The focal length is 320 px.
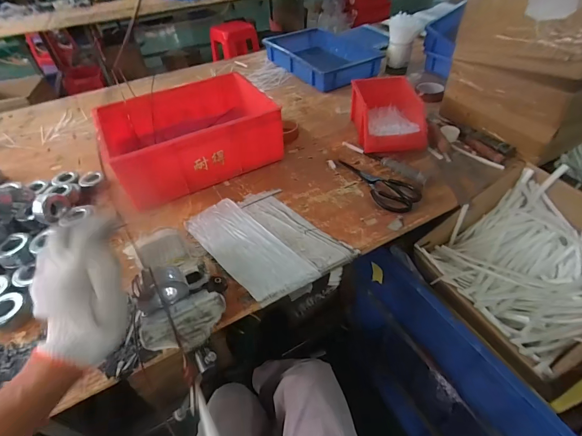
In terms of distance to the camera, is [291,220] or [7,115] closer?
[291,220]

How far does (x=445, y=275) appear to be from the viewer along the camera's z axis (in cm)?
64.4

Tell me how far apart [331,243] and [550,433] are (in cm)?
44.9

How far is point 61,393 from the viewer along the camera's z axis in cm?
31.4

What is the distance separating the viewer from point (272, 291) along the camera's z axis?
0.57 metres

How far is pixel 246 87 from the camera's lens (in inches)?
36.03

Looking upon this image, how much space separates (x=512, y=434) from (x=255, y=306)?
1.686 feet

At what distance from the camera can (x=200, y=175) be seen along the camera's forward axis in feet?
2.52

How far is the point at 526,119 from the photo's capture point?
743 mm

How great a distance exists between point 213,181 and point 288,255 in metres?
0.31

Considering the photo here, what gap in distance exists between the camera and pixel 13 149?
101.9cm

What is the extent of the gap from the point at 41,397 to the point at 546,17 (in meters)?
0.99

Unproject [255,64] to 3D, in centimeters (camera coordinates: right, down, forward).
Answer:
(-15.6, -68.2, 142.8)

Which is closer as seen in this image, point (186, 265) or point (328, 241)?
point (186, 265)

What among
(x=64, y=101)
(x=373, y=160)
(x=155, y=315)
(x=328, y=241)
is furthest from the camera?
(x=64, y=101)

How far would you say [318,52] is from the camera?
1.36 meters

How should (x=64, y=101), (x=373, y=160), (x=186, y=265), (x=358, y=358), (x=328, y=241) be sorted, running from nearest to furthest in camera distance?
1. (x=186, y=265)
2. (x=328, y=241)
3. (x=373, y=160)
4. (x=358, y=358)
5. (x=64, y=101)

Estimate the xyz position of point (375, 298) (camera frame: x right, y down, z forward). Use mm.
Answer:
(223, 213, 852)

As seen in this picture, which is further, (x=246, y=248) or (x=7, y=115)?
(x=7, y=115)

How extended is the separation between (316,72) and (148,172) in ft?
2.41

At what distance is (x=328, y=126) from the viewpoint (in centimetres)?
98.9

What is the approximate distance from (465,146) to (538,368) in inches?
21.39

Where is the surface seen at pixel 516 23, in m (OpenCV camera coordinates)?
(0.481, -0.414, 0.687)
